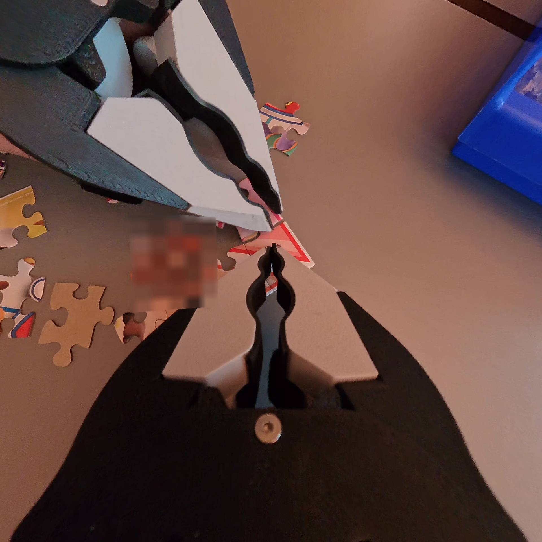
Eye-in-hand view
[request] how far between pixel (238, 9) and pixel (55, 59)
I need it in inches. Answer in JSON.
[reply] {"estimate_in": 9}
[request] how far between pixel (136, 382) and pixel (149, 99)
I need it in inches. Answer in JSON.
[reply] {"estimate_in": 4}
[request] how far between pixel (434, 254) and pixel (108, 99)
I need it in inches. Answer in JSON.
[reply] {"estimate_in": 7}
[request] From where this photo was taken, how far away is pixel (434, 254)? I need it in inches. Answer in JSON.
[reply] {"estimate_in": 6}
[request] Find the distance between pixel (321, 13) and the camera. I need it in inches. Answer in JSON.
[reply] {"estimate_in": 8}
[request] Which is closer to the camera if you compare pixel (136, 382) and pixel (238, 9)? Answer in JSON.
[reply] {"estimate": "pixel (136, 382)"}
